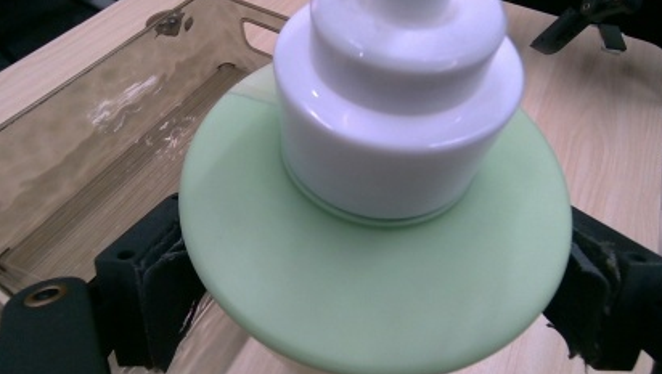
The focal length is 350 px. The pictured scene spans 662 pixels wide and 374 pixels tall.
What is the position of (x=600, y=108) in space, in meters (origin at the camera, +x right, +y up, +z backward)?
(0.266, 0.078, -0.343)

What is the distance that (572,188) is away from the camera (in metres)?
0.289

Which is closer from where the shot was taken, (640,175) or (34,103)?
(34,103)

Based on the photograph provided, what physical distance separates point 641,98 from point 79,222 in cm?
52.7

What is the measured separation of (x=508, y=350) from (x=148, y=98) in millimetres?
335

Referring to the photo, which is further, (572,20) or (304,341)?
(572,20)

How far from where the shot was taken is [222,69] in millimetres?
357

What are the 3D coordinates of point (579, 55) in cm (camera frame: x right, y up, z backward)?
(27.8, 14.7, -38.8)

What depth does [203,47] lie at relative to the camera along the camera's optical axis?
327 mm

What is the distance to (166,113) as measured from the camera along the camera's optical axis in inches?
12.64

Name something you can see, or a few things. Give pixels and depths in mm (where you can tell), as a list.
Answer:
- bin (85, 146): 267 mm
- bottle (384, 154)

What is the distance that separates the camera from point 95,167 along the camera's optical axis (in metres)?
0.283

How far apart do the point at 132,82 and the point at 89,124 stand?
46 millimetres

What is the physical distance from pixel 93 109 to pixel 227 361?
20.6 cm

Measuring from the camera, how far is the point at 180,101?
33.0cm

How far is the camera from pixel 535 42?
0.315 m

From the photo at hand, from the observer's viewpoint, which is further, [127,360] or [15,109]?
[15,109]

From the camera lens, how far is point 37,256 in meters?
0.246
